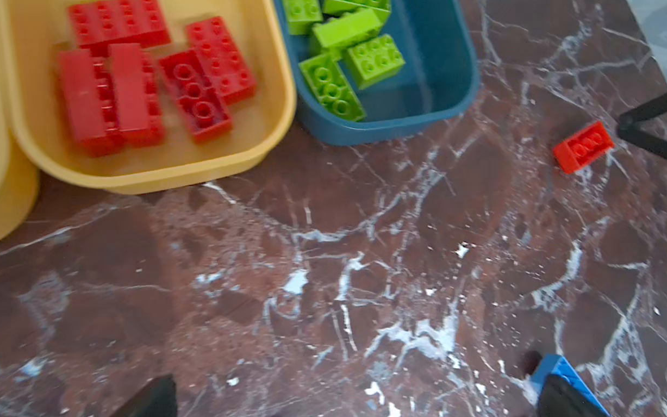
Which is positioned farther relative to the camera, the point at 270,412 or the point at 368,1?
the point at 368,1

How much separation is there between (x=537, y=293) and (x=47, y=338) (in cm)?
39.7

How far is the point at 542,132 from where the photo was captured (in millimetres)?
395

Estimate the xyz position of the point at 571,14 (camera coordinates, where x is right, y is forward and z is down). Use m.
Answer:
(0.312, 0.448, -0.238)

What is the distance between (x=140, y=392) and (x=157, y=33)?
28.2 centimetres

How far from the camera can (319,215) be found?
1.035ft

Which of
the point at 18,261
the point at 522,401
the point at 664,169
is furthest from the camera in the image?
the point at 664,169

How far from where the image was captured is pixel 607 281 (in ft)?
1.22

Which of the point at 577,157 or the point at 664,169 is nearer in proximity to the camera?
the point at 577,157

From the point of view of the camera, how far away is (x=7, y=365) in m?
0.25

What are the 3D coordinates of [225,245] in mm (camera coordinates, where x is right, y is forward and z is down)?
(-83, 293, 26)

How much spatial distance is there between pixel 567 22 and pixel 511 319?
364 mm

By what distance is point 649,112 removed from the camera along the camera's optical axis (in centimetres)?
22.0

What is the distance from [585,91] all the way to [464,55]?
0.734ft

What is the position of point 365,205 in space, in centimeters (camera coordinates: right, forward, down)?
(3.0, 32.7, -0.3)

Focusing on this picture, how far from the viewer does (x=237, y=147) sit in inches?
12.04

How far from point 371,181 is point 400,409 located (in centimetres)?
17.7

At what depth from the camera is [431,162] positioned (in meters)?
0.35

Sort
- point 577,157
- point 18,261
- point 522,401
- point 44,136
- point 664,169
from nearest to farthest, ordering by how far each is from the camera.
point 44,136 < point 18,261 < point 522,401 < point 577,157 < point 664,169

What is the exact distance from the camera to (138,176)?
226 mm

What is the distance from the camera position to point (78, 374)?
0.26m

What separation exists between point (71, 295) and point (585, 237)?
46.3 centimetres

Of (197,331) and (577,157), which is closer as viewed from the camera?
(197,331)
